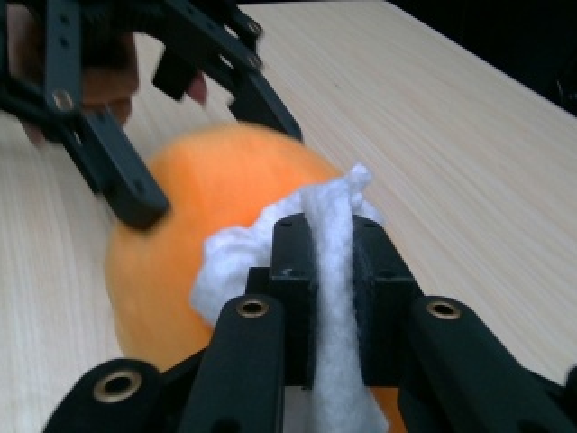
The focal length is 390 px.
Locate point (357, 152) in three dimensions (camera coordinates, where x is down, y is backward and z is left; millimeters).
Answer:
(-57, -349, -61)

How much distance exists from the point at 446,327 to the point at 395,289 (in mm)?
12

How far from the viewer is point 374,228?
94 mm

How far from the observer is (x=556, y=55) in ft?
4.788

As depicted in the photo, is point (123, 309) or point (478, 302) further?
point (478, 302)

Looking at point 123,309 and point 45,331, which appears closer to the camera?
point 123,309

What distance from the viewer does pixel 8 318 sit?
201 millimetres

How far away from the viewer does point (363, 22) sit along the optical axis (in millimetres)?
570

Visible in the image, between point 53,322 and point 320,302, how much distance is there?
181 millimetres

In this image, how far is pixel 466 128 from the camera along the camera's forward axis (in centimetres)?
40.5

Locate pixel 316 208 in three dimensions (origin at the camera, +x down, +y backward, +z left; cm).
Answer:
(-0.2, -9.6, -0.7)

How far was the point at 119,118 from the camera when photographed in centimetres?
20.4

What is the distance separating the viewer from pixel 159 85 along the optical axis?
198mm

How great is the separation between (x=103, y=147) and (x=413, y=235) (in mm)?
228

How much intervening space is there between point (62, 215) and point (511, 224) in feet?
1.084

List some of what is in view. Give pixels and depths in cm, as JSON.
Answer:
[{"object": "white wipe", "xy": [336, 271], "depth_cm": 8.7}]

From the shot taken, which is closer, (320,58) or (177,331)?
(177,331)

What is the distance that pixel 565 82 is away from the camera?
158.5 cm
